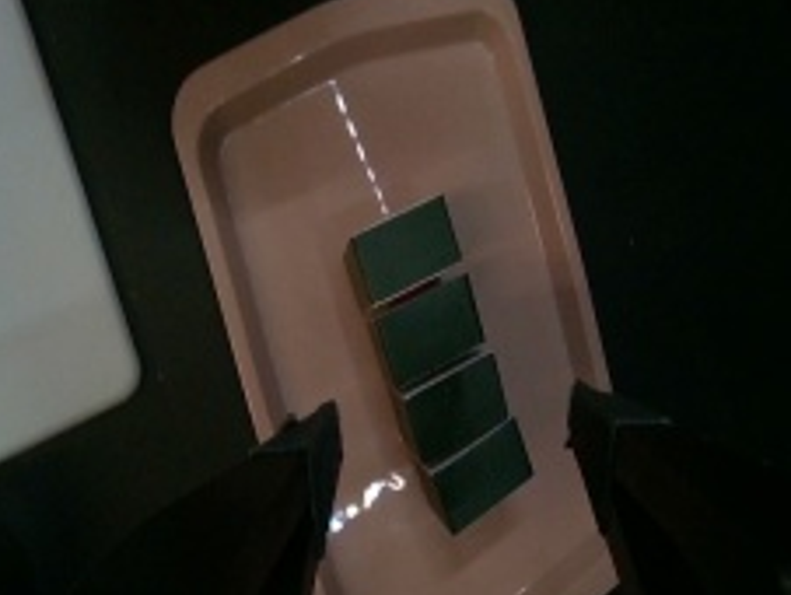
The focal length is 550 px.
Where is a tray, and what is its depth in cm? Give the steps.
Location: (358, 110)
Edges: (250, 396), (588, 307)
Size in pixels = √((588 - 250)² + (396 - 307)²) = 350 px
True size ≈ 15.6 cm
Distance from the camera = focal length × true size / size in pixels = 550 × 15.6 / 350 = 24.5 cm
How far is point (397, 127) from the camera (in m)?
0.247
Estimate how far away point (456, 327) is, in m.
0.222
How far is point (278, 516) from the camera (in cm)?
9.7
